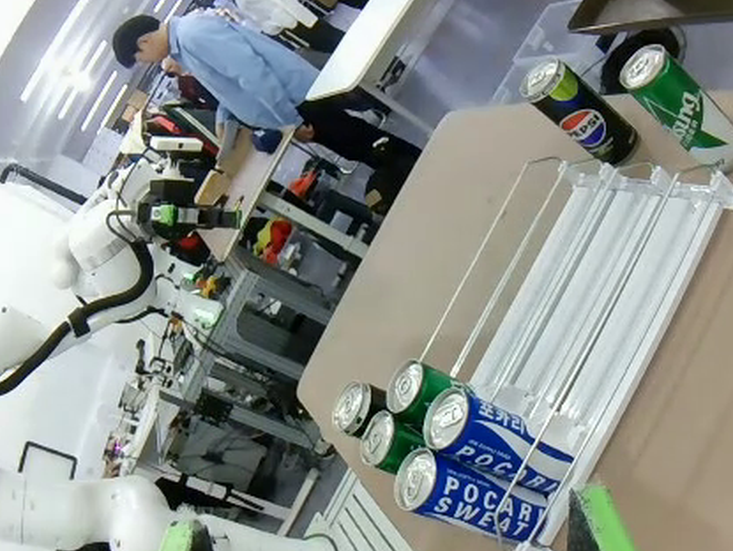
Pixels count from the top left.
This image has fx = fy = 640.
The 3D distance between the spot at (514, 195) and the spot at (212, 419) comes to 239.5 centimetres.
The 3D distance between the spot at (456, 184) and the spot at (610, 239) comes to 40.3 centimetres.
The 3D distance between the spot at (484, 43) and the spot at (709, 490) comes to 368.9 centimetres.
Seen from the camera, of the spot at (709, 490) and the spot at (610, 239) the further one is the spot at (610, 239).
As far as I can tell, the spot at (484, 43) is 370.7 centimetres from the camera.
In camera coordinates, the spot at (212, 419) has a depth of 290.3 centimetres.
The spot at (514, 195) appears at a camera distance of 83.3 centimetres.
